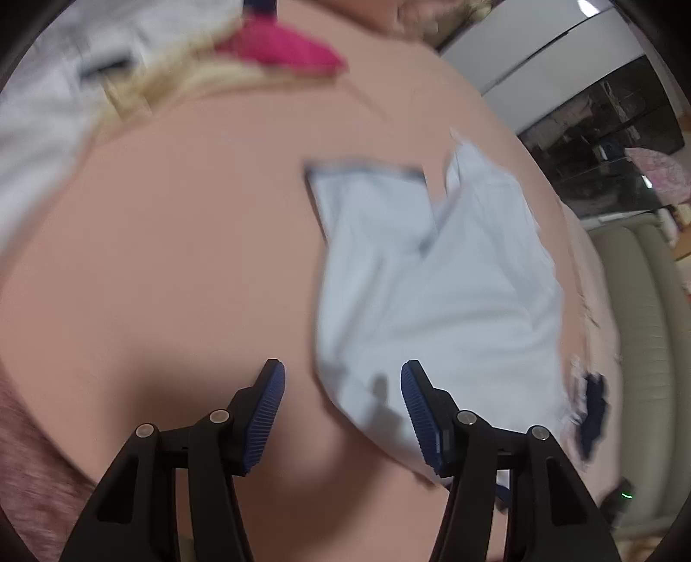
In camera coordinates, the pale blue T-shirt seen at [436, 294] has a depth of two hundred twenty-eight millimetres.
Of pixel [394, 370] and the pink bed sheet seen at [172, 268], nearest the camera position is the pink bed sheet seen at [172, 268].
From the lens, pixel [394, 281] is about two hundred eight millimetres away.
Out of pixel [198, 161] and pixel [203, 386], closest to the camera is pixel [203, 386].
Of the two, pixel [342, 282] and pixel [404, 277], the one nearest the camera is pixel [342, 282].
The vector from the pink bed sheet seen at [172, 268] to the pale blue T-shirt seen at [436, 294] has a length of two hundred nine millimetres.
